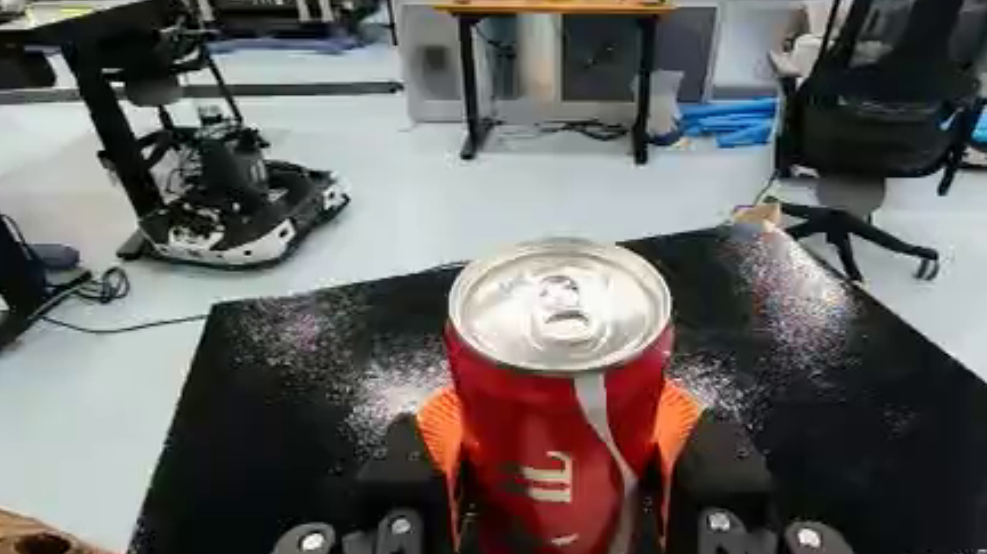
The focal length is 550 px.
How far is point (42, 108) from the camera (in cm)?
346.1
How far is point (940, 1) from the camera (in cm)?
135.0
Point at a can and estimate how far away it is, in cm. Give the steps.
Location: (557, 322)
Opposite edges: (463, 419), (655, 419)
Span in pixels = 655 − 463 = 192 px
Actual span ≈ 4.8 cm
Depth = focal length × actual span / span in pixels = 550 × 4.8 / 192 = 13.8 cm
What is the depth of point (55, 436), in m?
1.282
